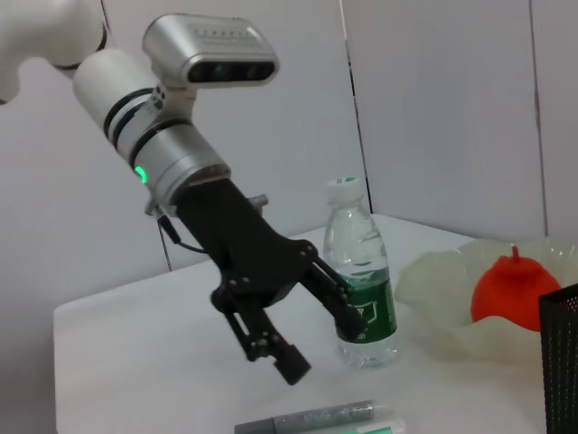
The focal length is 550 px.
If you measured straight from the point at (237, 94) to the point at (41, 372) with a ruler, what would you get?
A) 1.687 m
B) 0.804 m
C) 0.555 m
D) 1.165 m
C) 0.555 m
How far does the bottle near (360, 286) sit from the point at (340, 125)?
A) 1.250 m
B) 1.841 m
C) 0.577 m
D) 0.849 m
C) 0.577 m
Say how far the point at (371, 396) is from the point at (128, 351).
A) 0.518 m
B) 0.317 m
B) 0.317 m
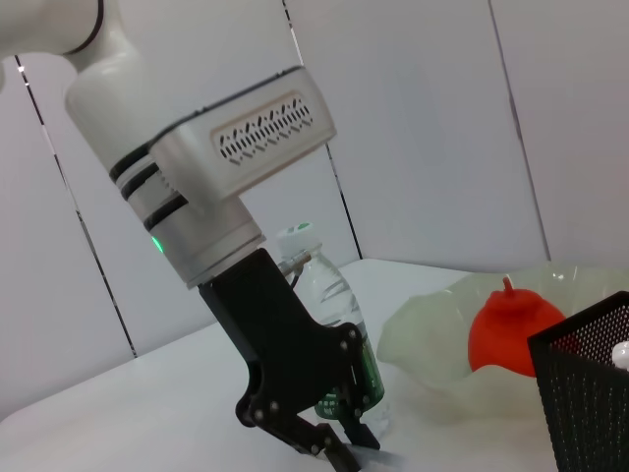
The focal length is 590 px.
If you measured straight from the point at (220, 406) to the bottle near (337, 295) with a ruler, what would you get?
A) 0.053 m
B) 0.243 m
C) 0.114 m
B) 0.243 m
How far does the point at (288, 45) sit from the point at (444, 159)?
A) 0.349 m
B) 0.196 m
A) 0.349 m
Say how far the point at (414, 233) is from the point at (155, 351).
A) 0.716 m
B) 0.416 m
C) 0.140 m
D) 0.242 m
B) 0.416 m
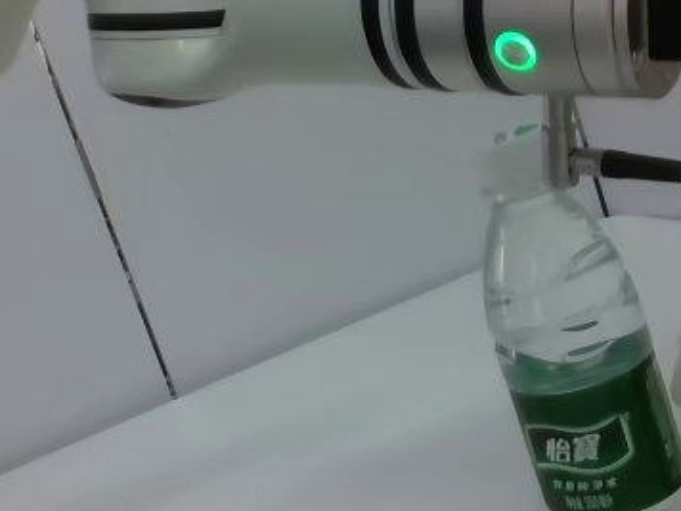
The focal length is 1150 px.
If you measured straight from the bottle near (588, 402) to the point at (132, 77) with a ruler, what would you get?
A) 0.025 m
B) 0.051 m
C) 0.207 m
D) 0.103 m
C) 0.207 m
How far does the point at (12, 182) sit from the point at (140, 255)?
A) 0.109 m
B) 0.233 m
A) 0.109 m
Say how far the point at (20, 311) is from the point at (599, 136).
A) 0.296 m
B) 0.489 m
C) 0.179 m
B) 0.489 m
